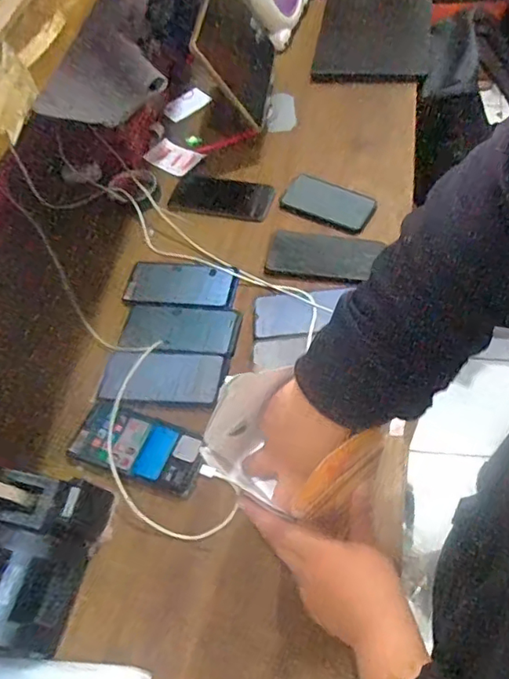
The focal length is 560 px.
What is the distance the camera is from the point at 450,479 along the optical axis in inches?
52.15

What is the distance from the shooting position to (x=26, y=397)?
2.470 feet

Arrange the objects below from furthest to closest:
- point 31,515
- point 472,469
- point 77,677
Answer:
1. point 472,469
2. point 31,515
3. point 77,677

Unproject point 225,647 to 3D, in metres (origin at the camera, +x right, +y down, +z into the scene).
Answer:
(-0.025, 0.308, 0.565)

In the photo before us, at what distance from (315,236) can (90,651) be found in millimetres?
587

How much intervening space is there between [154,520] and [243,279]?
0.345m

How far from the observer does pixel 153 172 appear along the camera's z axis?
3.106 ft

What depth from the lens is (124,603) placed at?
1.996 ft

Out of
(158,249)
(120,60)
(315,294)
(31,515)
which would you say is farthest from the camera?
(120,60)

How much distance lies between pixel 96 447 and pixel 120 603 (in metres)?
0.182

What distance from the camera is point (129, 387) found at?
0.749 meters

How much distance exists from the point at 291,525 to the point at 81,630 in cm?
29.2

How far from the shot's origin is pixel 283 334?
74.9 centimetres

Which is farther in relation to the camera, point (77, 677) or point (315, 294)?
point (315, 294)

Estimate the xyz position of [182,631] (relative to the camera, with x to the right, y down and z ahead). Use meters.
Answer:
(-0.069, 0.298, 0.584)

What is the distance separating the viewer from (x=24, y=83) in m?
0.531

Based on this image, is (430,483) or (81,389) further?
(430,483)

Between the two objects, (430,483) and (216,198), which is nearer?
(216,198)

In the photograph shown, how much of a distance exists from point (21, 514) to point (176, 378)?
0.745 ft

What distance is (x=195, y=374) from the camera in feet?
2.446

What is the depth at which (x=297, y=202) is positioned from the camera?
2.843ft

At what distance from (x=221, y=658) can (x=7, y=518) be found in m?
0.264

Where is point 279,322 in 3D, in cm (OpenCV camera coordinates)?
(3.9, -2.3, 76.2)
